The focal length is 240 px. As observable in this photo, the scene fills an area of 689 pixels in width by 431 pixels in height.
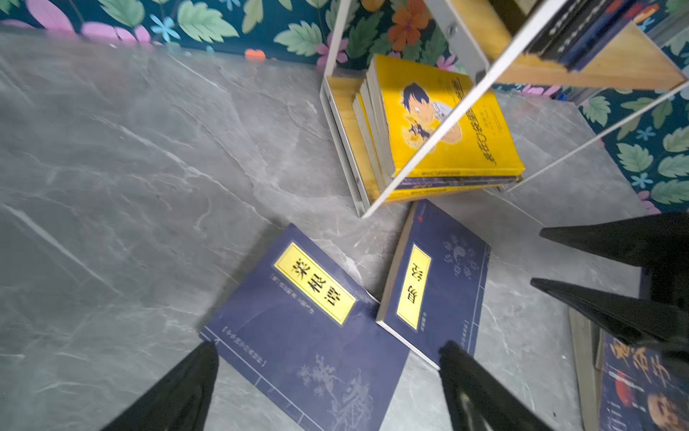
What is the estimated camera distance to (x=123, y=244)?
23.5 cm

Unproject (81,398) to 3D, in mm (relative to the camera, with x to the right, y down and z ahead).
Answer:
(-195, 132, 188)

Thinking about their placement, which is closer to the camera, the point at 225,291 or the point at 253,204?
the point at 225,291

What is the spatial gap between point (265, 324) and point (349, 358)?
8.9cm

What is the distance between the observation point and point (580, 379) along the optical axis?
1.045ft

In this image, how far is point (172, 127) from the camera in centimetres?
29.7

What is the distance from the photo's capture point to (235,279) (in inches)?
9.85

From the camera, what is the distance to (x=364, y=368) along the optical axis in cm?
24.1

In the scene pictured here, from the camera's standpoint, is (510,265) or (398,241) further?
(510,265)

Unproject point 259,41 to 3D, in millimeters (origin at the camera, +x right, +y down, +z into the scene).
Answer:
(-114, -265, 384)

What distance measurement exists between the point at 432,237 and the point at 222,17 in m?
0.417

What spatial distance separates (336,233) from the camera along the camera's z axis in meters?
0.302

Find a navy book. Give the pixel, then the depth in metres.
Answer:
(309, 336), 0.237 metres

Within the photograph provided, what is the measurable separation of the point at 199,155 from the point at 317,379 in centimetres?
26.7

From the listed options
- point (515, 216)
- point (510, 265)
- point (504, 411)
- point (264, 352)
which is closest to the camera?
point (504, 411)

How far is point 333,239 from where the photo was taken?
29.8cm

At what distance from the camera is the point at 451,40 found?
151 millimetres

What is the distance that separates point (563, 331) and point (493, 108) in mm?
315
